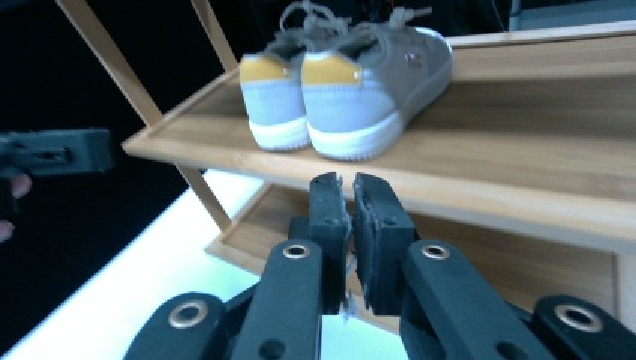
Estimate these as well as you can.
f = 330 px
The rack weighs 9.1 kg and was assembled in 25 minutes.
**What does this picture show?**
A dark gripper with its jaws close together is in front of a wooden rack that has a pair of pale shoes on its upper shelf.

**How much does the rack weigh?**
The rack weighs 9.1 kg.

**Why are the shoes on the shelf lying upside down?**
They aren't; they are upright.

**How far apart, point to point, are the heel counter at <330, 98> and the point at <368, 326>?**
0.235 meters

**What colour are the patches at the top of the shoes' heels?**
The heel patches are yellow.

